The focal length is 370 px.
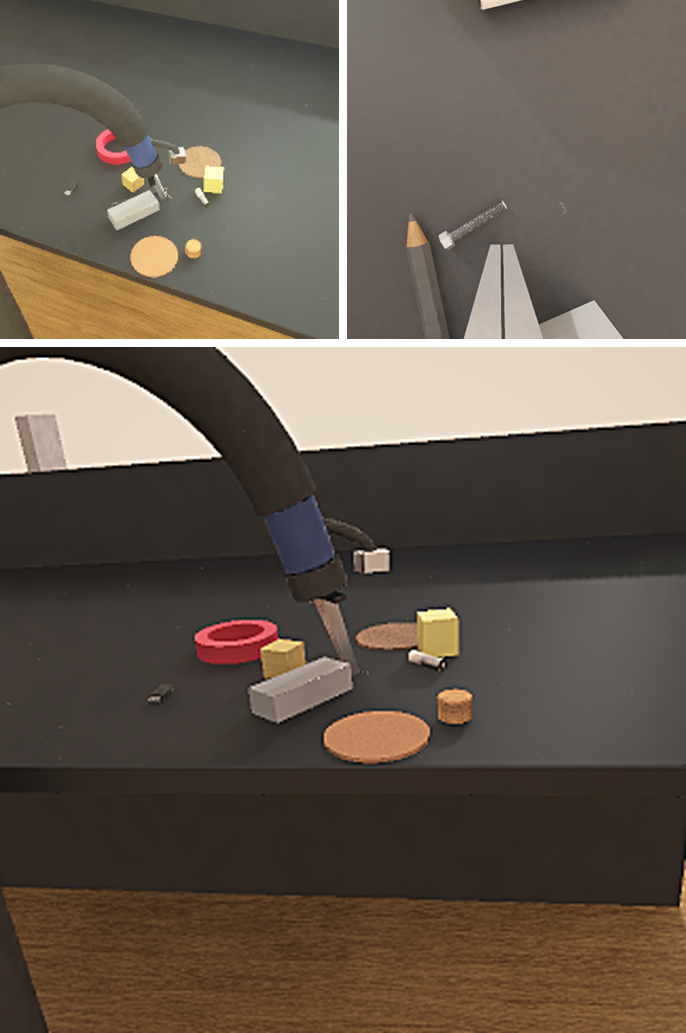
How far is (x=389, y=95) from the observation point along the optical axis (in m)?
0.110

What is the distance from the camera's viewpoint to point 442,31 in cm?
11.0

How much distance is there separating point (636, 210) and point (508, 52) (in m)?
0.064

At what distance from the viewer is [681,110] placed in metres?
0.120

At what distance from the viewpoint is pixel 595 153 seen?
0.118 metres

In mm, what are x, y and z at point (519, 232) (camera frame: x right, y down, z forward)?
(1, 20, 117)

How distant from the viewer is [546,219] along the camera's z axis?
0.385 feet

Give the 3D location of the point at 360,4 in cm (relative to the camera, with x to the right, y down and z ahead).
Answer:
(-4.6, -4.8, 10.7)

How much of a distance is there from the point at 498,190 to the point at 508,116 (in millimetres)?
23

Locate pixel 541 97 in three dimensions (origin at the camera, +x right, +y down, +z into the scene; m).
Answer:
(0.008, -0.022, 0.115)

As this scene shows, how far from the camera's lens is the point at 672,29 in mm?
118

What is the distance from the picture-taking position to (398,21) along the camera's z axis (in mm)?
108

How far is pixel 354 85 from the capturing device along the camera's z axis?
4.27 inches

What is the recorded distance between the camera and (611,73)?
0.116 meters
